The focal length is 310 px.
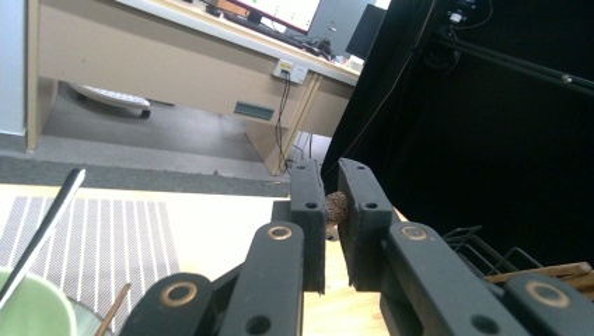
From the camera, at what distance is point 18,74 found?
107.5 centimetres

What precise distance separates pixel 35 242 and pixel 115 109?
1868mm

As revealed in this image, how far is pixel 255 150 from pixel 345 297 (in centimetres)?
176.2

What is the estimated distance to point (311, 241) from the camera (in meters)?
0.080

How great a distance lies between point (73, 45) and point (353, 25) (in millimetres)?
1886

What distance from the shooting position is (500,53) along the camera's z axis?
1170mm

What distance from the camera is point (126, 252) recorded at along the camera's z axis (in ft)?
1.043

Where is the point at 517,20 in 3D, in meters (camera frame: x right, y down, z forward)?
(0.878, -0.590, 1.203)

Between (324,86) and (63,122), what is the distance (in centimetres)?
133.2

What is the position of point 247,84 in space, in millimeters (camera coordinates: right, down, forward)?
(-248, -409, 1492)

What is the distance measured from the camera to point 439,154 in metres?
1.421

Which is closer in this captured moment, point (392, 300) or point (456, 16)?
point (392, 300)

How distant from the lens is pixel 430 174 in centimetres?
144.0

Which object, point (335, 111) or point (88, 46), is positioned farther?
point (335, 111)

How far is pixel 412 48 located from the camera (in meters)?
1.366

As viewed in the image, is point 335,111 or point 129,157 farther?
point 335,111

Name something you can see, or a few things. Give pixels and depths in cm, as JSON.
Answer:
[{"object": "pale green bowl", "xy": [28, 312], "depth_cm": 19.2}]

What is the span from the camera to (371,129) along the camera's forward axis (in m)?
1.539
